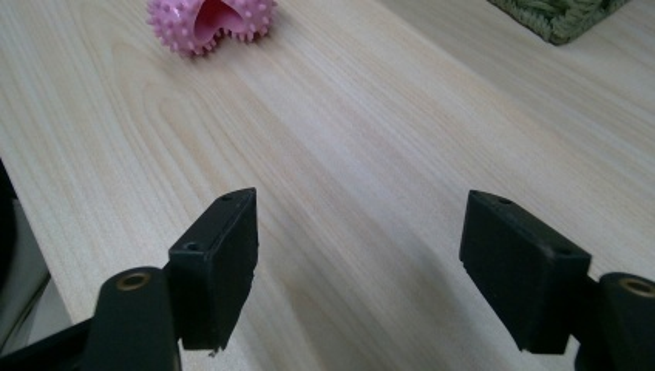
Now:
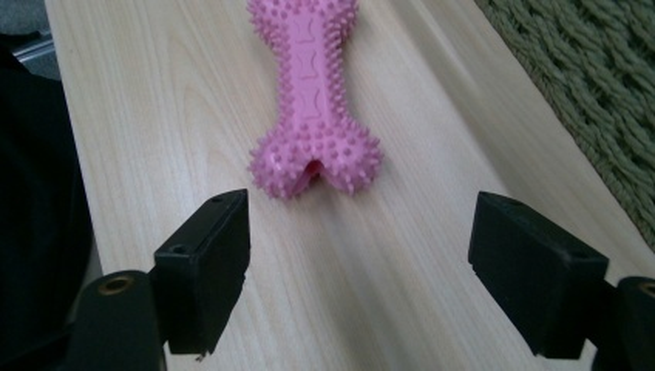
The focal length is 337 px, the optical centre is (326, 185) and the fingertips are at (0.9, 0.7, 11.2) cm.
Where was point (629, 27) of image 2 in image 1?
out of view
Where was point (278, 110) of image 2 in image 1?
out of view
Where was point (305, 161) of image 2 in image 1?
[200, 1]
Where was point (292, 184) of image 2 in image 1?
[194, 29]
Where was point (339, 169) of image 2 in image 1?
[239, 5]
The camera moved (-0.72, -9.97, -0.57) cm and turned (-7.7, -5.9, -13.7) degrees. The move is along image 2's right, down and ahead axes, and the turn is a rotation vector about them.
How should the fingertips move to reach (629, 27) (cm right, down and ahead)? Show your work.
Match in image 1: out of view, so can't triangulate
Depth ≈ 12.2 cm
Right of the camera = (x - centre x) * depth / focal length = (629 - 326) * 12.2 / 337 = 11.0 cm
Down from the camera = (y - centre y) * depth / focal length = (27 - 185) * 12.2 / 337 = -5.7 cm
From the fingertips = (right, down, depth) - fingertips = (11.0, -5.7, 12.2) - (0.9, 0.7, 11.2) = (10.1, -6.4, 1.0) cm
Would closing now pinch that exact spot? no
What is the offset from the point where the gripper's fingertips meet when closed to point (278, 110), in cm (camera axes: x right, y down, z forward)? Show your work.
Match in image 1: out of view, so can't triangulate
Depth ≈ 15.6 cm
Right of the camera = (x - centre x) * depth / focal length = (278 - 326) * 15.6 / 337 = -2.2 cm
Down from the camera = (y - centre y) * depth / focal length = (110 - 185) * 15.6 / 337 = -3.5 cm
From the fingertips = (right, down, depth) - fingertips = (-2.2, -3.5, 15.6) - (0.9, 0.7, 11.2) = (-3.1, -4.2, 4.4) cm
Would closing now pinch that exact spot? no
